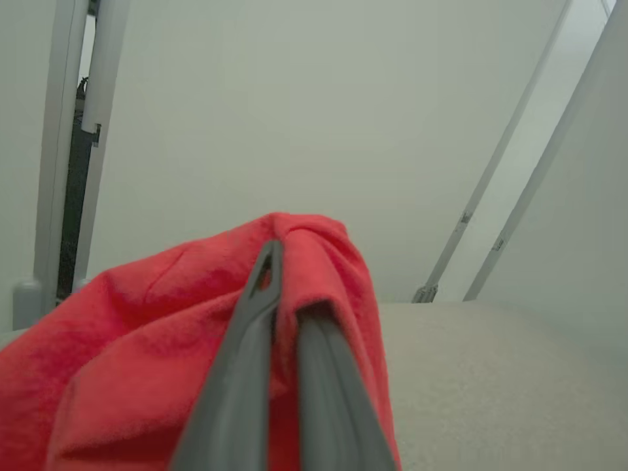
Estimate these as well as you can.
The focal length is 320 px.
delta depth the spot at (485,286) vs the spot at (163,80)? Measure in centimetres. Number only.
60.2
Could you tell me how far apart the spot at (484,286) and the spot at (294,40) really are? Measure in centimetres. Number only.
91.8
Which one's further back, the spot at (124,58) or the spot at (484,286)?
spot at (484,286)
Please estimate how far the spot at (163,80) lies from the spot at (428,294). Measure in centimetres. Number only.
111.8
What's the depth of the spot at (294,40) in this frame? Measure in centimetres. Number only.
53.8
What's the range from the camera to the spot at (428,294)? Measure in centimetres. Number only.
124.2
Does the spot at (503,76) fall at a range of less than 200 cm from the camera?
Yes.
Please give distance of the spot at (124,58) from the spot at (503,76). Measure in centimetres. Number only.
97.0
